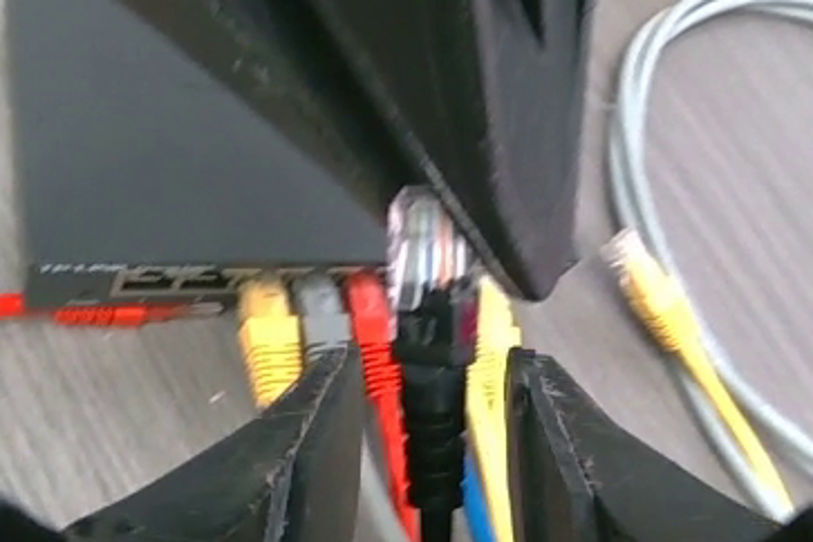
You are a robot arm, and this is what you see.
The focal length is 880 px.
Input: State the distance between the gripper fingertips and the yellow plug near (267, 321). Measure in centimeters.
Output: around 8.6 centimeters
